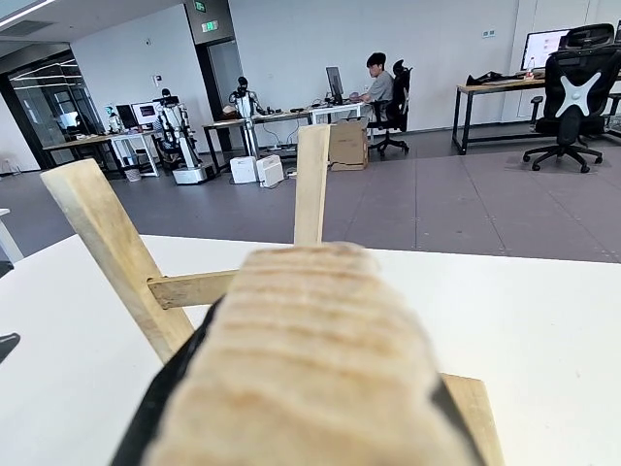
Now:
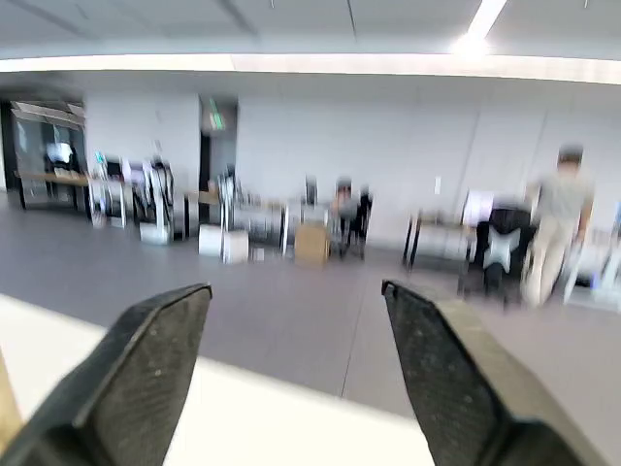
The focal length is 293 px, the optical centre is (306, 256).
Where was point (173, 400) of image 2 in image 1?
on the gripper
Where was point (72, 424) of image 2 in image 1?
on the gripper
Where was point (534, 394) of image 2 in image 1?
on the gripper
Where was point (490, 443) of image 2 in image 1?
on the gripper
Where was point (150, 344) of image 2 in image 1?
on the gripper
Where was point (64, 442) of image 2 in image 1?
on the gripper
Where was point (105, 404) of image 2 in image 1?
on the gripper
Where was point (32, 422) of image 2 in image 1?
on the gripper
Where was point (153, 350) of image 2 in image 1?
on the gripper
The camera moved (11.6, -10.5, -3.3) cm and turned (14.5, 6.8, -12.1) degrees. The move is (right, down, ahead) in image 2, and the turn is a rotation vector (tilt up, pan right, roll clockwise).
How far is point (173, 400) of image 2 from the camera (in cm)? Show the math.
In image 1: it moves with the camera, so can't triangulate
Depth by eye: about 7.4 cm
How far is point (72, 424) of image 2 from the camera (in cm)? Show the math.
In image 1: it moves with the camera, so can't triangulate
Depth by eye: about 4.7 cm
